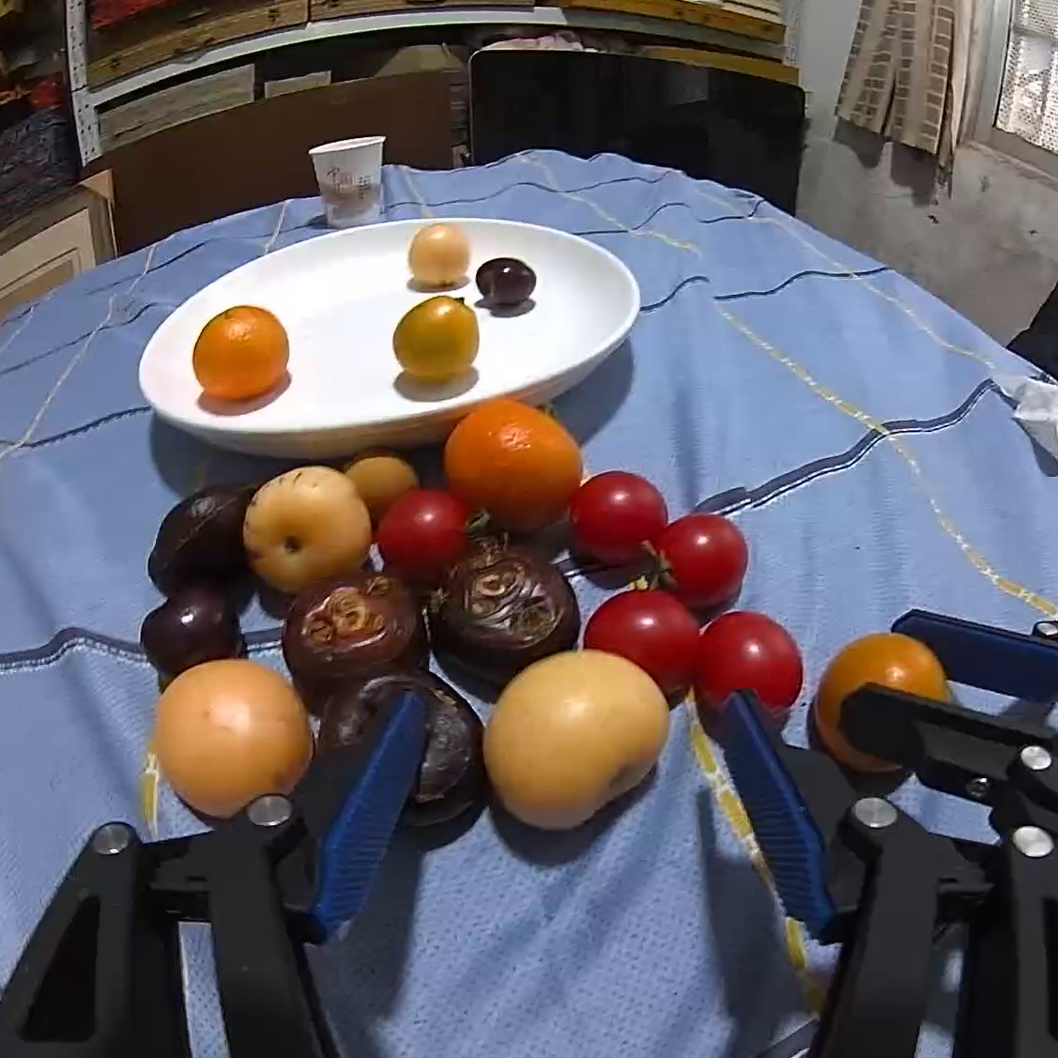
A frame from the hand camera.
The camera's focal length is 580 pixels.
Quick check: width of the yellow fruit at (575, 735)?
Around 4.1 centimeters.
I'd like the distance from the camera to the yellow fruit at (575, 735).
Around 11.2 centimeters.
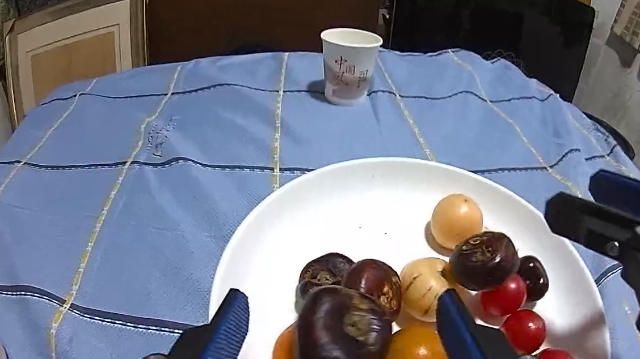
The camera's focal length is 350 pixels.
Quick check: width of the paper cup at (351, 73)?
Around 5.9 centimeters.
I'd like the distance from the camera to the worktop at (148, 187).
Around 27.8 centimeters.
